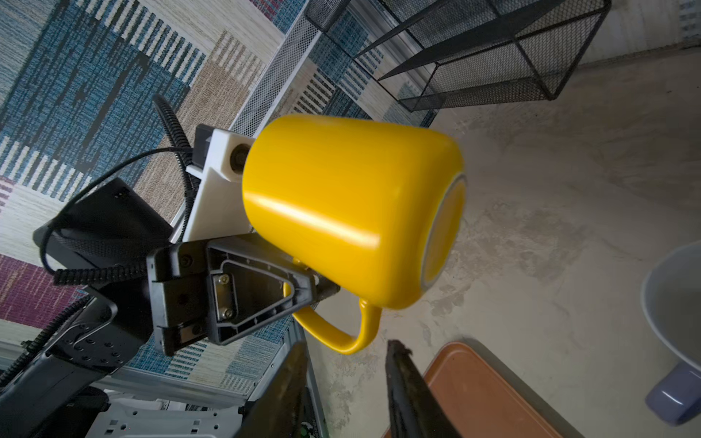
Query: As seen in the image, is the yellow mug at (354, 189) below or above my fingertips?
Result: above
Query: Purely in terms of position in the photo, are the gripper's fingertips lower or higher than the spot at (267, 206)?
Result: lower
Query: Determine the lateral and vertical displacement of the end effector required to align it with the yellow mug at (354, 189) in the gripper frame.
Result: right: 0.2 in, up: 2.1 in
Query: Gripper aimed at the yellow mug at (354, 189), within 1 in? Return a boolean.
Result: false
